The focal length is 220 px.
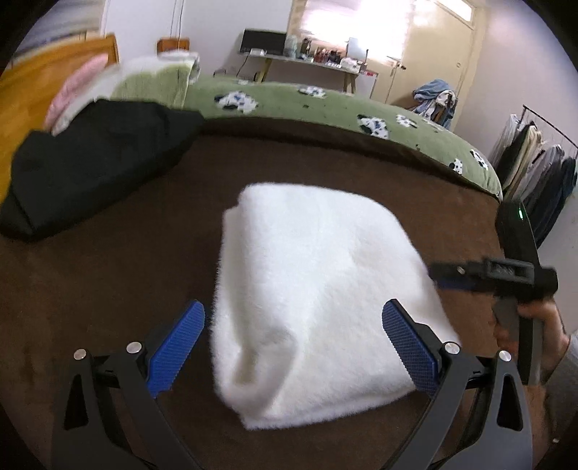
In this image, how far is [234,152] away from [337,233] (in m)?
0.369

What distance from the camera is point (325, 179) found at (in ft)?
1.542

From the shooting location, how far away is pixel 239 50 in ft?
3.818

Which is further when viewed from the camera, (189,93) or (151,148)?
(189,93)

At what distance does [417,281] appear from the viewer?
8.98 inches

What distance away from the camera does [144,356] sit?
60 millimetres

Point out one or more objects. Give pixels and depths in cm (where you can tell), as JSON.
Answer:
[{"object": "brown bed cover", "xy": [126, 260], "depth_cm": 24.6}, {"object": "cluttered desk", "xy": [311, 58], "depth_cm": 135.3}, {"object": "clothes rack", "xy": [535, 170]}, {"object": "wooden headboard", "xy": [43, 83]}, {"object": "white fluffy garment", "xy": [318, 289]}, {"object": "black garment", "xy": [94, 159]}]

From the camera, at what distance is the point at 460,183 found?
0.657 m

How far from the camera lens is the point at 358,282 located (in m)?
0.213

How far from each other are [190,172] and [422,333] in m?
0.466

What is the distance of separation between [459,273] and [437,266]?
0.088 feet

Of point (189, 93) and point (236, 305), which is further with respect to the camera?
point (189, 93)

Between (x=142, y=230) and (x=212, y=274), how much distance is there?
5.77 inches

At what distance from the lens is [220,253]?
0.287 metres

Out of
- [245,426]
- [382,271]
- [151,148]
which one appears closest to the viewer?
[245,426]

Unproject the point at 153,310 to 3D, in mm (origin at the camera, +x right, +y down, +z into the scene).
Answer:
(-157, 82, 211)

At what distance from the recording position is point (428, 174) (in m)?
0.639

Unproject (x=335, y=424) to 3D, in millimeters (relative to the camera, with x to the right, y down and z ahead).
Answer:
(44, 181, 158)
